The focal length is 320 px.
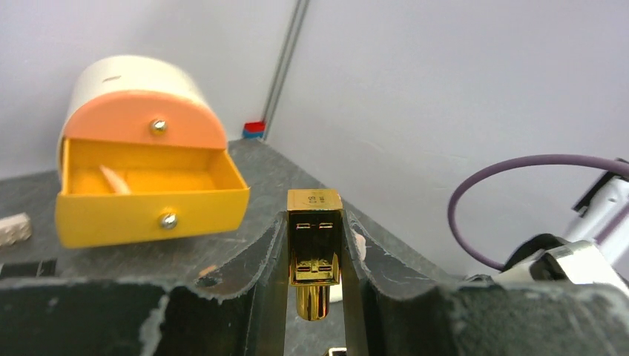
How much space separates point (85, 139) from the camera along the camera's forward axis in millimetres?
426

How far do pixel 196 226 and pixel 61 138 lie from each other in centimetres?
21.0

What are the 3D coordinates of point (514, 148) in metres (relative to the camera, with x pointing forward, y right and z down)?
(0.660, 0.404, -0.063)

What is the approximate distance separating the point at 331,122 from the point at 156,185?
0.517 metres

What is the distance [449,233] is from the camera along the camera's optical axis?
2.542 ft

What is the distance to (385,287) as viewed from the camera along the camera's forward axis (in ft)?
0.214

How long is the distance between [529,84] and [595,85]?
10.1cm

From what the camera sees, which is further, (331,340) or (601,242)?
(331,340)

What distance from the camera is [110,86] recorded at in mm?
433

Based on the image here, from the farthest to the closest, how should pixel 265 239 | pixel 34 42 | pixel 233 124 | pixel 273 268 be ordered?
pixel 233 124
pixel 34 42
pixel 265 239
pixel 273 268

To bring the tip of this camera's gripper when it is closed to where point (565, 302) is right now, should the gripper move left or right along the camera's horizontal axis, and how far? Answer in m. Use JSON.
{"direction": "right", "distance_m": 0.027}

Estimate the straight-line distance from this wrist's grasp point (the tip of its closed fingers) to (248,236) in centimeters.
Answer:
51.5

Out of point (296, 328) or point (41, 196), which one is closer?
point (296, 328)

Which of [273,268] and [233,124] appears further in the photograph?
[233,124]

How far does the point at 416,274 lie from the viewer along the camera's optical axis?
79mm

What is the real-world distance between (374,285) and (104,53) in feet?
2.311

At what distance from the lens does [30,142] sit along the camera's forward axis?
0.569m

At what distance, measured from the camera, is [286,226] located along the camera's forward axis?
12.3cm

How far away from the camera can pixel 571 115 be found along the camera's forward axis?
0.593 m

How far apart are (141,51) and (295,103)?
0.435 metres

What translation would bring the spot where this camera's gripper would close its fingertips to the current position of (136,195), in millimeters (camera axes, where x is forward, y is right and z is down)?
(228, -215, 1)

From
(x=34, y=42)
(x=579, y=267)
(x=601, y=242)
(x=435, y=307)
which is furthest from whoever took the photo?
(x=34, y=42)

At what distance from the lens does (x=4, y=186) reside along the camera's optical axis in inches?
20.91

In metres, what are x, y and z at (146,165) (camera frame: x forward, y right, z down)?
(0.532, -0.289, -0.023)

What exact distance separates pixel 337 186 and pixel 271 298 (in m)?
0.863

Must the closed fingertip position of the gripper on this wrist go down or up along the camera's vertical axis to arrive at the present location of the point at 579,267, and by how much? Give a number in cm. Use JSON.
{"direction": "down", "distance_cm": 2.9}

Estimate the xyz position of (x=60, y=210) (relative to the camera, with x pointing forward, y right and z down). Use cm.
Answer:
(34.4, -28.1, 3.4)
